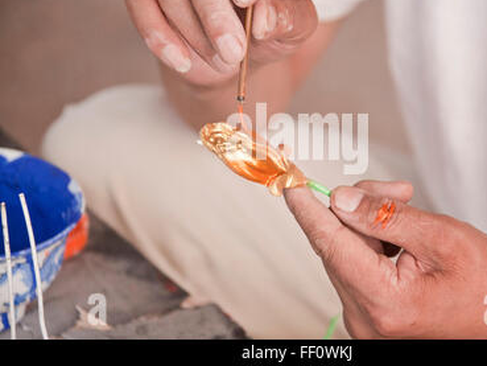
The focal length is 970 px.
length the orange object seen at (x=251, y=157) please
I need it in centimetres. Roughly 6.3 centimeters
